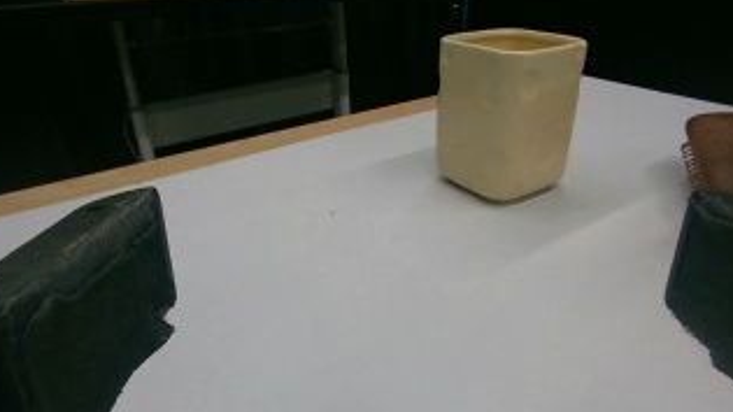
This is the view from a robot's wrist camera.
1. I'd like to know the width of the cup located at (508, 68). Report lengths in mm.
Looks like 97 mm.
